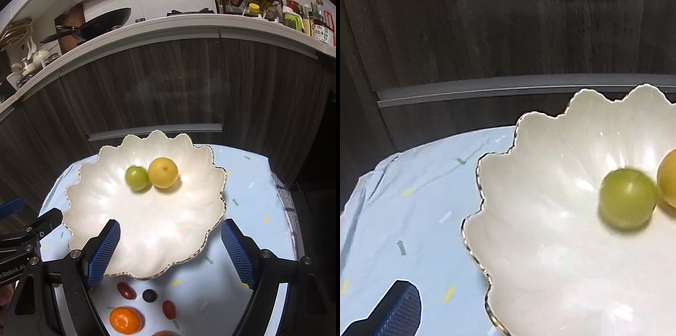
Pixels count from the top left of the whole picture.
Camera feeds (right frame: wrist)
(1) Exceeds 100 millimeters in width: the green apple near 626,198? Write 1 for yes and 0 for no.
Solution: 0
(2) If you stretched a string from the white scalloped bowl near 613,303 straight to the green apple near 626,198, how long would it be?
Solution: approx. 82 millimeters
